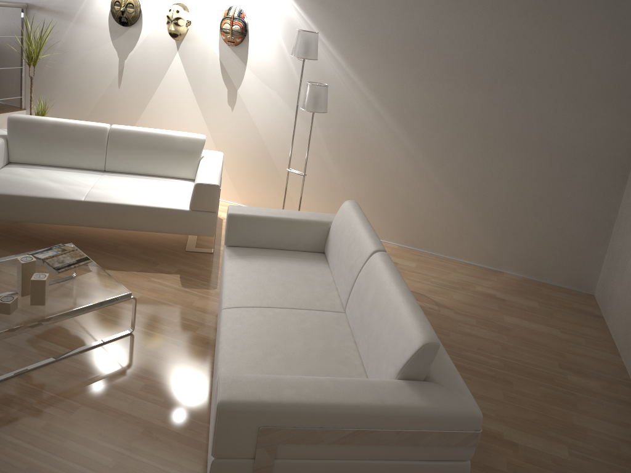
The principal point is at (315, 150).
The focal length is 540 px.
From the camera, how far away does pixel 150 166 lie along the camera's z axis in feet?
13.7

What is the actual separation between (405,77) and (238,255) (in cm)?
206

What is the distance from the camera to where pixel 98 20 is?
16.6 ft

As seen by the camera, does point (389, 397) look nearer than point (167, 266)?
Yes

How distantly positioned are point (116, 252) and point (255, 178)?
149 cm

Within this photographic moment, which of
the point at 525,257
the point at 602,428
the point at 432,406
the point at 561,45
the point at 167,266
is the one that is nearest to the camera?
the point at 432,406

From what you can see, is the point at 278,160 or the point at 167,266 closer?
the point at 167,266

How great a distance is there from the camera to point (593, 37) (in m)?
3.88

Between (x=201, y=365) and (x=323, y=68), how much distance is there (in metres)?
2.59

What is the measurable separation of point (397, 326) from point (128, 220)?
88.3 inches

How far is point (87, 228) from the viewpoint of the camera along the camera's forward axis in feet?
13.3

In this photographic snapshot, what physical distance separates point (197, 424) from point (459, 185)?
2.77 meters

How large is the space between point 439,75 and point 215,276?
2271 mm

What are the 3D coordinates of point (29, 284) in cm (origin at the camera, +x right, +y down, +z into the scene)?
(-140, 66, 264)

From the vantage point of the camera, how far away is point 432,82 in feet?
14.0

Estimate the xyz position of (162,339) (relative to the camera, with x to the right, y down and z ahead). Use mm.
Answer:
(-814, 1008, 2880)

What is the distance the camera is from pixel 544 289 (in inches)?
164

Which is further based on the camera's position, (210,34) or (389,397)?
(210,34)

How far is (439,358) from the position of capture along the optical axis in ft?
6.79

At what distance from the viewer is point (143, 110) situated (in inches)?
200

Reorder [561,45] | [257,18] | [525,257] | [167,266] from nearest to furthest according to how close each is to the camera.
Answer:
[167,266], [561,45], [525,257], [257,18]

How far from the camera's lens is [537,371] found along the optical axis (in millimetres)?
3094

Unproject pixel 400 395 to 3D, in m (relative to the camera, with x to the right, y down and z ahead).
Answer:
(0.29, 0.83, 1.82)
